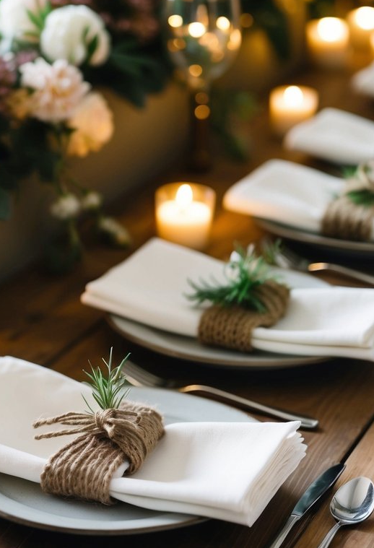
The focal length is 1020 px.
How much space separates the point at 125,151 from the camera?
1.81 metres

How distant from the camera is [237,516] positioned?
89 cm

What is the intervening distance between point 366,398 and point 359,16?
5.42 ft

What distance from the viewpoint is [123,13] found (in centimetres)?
176

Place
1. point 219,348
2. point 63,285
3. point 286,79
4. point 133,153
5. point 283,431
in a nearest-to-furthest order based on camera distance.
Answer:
point 283,431, point 219,348, point 63,285, point 133,153, point 286,79

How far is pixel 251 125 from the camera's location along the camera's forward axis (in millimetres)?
2155

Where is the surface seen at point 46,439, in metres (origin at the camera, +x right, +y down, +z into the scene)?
(-0.14, 0.17, 1.02)

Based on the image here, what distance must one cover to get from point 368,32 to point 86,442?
195 cm

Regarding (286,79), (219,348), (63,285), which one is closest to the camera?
(219,348)

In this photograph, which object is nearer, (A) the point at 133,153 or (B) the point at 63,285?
(B) the point at 63,285

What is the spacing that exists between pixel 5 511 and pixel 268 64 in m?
1.63

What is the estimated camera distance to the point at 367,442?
44.2 inches

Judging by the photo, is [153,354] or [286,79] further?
[286,79]

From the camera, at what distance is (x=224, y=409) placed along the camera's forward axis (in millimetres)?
1092

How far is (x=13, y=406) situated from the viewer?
105 cm

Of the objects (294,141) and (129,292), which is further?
(294,141)

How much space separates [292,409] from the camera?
46.8 inches

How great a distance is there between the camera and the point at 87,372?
4.06 ft

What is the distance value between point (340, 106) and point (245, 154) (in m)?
0.42

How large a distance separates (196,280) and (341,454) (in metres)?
0.36

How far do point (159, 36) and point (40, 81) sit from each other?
488 mm

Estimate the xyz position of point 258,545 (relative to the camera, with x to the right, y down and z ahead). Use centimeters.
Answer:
(7, 25, 94)

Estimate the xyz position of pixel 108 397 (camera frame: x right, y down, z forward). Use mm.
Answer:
(-76, 120, 996)
